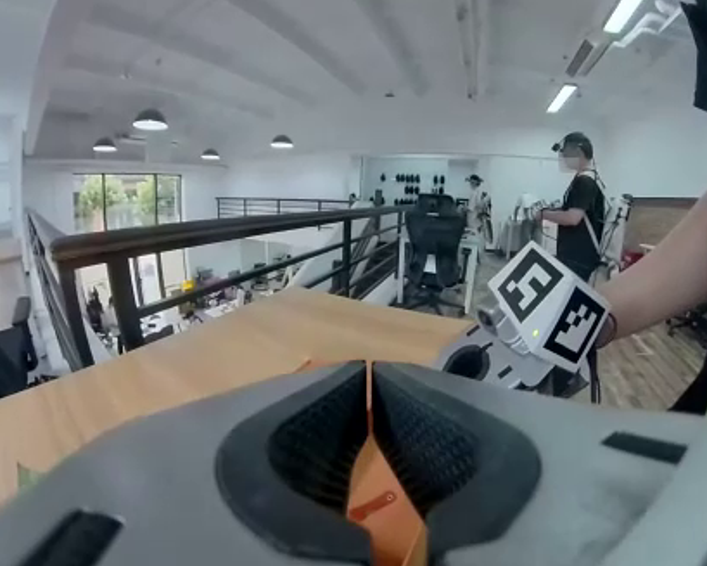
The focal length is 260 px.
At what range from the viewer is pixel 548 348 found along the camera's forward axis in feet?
0.542

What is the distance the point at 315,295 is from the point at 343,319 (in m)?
0.228

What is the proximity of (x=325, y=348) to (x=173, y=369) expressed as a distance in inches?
13.74

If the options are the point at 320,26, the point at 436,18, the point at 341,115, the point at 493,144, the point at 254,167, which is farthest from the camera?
the point at 254,167

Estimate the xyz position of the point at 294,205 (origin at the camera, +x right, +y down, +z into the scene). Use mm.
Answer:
(-1488, -1911, 6240)

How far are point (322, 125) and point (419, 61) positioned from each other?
2.755 metres

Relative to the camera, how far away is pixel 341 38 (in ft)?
9.930

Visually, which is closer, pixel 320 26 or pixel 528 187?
pixel 320 26

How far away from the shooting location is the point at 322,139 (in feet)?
18.302

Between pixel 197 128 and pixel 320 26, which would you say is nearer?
pixel 320 26

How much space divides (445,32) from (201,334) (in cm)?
443.1

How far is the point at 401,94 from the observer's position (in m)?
4.785

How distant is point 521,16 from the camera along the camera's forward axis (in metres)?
1.778

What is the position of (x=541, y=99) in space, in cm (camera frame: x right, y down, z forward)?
(394.9, -368.4, 379.7)

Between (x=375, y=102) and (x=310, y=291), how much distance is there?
18.766 feet

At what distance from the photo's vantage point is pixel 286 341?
67.1 cm

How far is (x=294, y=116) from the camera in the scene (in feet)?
18.056

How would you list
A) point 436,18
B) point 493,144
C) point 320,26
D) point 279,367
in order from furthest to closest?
1. point 493,144
2. point 320,26
3. point 436,18
4. point 279,367

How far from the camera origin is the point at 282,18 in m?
2.540

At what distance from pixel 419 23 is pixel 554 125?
12.042 feet

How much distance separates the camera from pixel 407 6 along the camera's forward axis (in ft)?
6.950

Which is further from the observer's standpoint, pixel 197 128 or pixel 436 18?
pixel 197 128

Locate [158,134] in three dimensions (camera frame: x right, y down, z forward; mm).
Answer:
(-4693, -3276, 4736)
